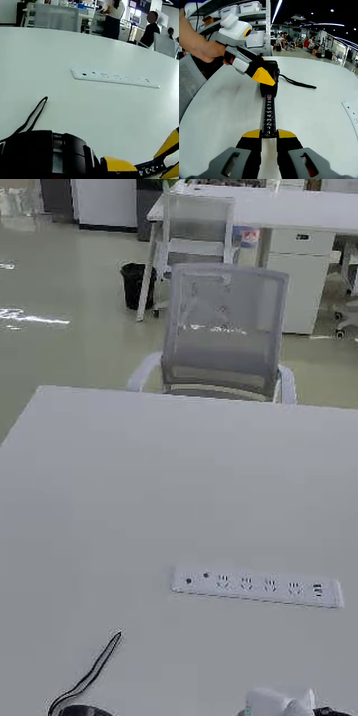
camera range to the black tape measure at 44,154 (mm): 83
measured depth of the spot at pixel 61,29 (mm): 1402
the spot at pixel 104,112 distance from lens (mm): 275
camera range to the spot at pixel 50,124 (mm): 213
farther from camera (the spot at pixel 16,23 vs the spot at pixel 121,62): spot at pixel 16,23
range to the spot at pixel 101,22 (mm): 2923
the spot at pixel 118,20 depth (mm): 2684
